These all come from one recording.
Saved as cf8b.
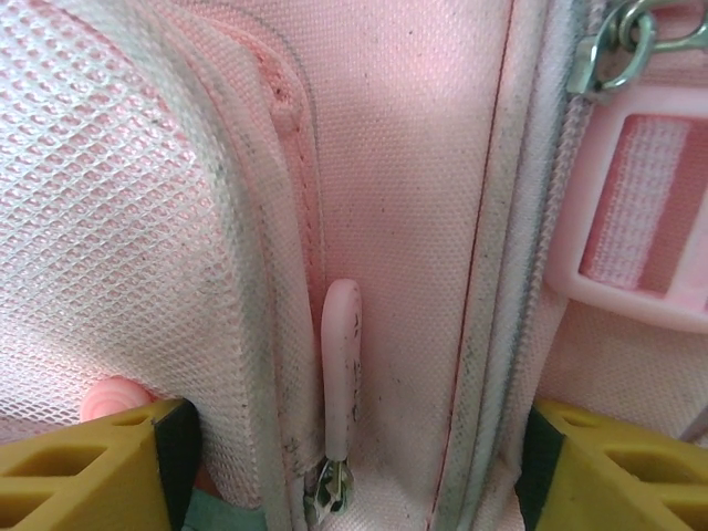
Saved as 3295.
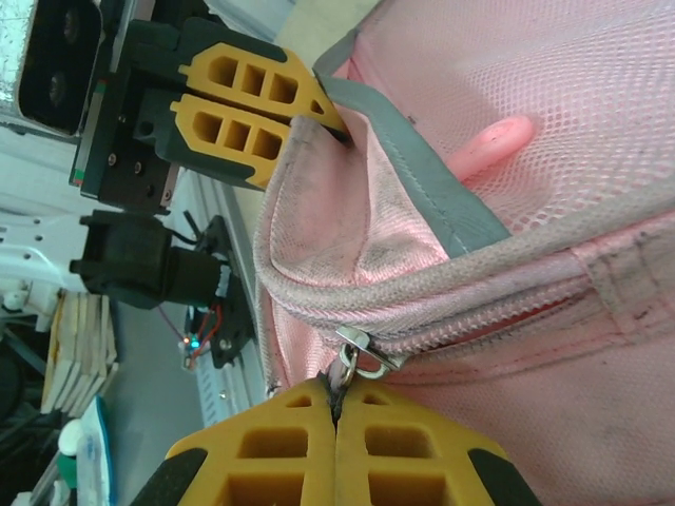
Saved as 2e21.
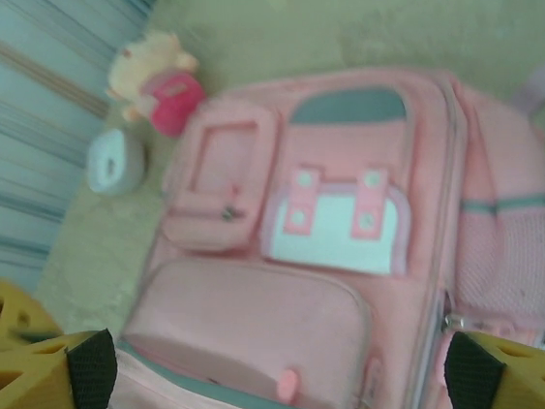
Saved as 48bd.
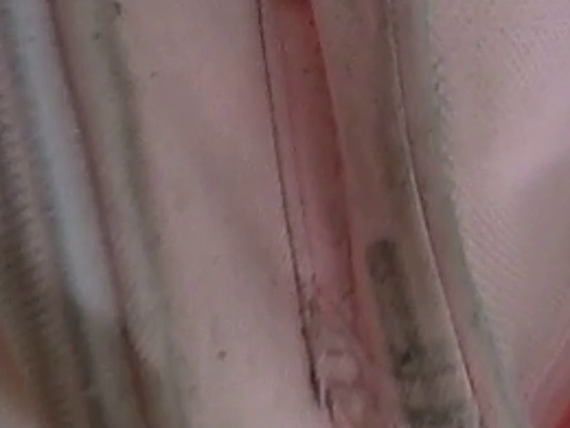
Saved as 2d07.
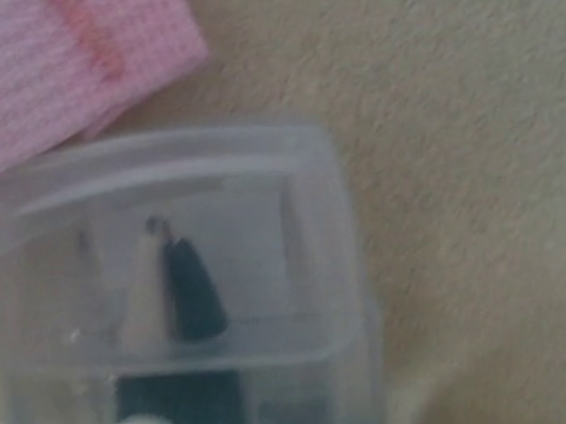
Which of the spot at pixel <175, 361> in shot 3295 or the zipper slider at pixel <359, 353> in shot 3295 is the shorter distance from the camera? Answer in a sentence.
The zipper slider at pixel <359, 353> in shot 3295 is in front.
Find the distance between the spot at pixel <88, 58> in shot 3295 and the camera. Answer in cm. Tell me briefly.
14.7 centimeters.
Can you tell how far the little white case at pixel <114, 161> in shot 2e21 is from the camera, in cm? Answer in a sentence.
Its depth is about 58.2 centimeters.
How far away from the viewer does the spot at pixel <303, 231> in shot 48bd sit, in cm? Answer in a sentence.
The depth is 11.6 centimeters.
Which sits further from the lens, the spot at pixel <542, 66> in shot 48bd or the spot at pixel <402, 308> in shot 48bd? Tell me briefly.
Probably the spot at pixel <542, 66> in shot 48bd.
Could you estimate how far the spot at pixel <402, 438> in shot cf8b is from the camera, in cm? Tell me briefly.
Close to 9.6 centimeters.
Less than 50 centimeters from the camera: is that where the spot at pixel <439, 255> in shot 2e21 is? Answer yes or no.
yes
